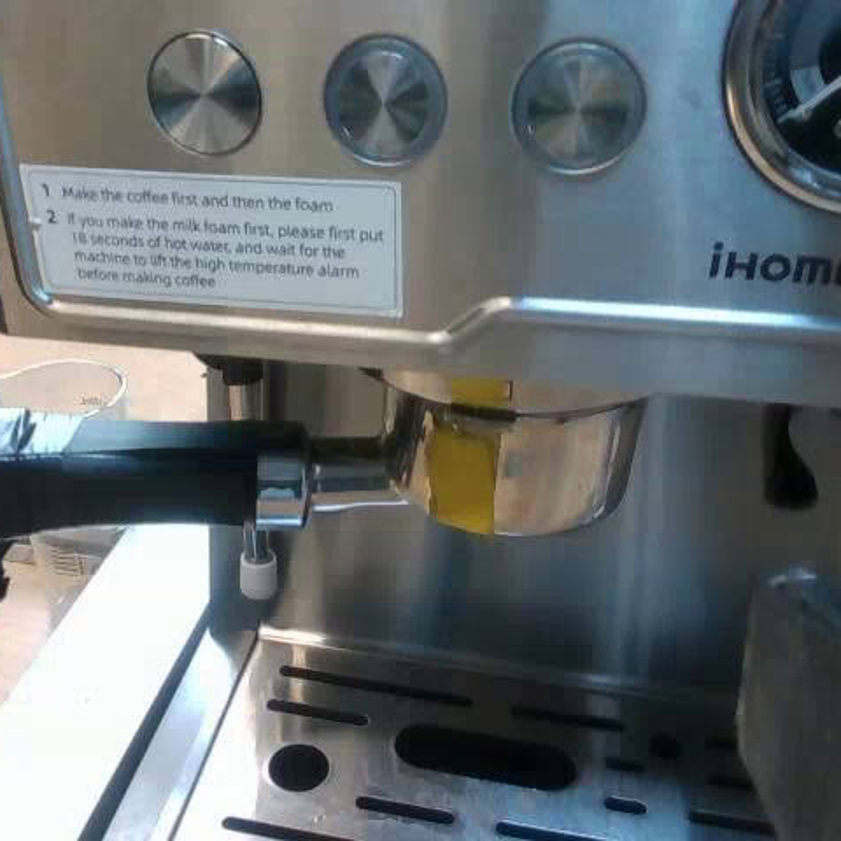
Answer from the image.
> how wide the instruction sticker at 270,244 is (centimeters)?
It's about 2.4 centimeters across.
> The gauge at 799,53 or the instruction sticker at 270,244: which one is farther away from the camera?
The more distant is the instruction sticker.
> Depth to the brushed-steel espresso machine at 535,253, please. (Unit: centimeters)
The depth is 18.2 centimeters.
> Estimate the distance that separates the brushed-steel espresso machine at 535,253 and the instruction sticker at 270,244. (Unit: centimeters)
Best guess: 4.7 centimeters.
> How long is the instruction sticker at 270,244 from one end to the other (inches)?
It's about 2.7 inches long.
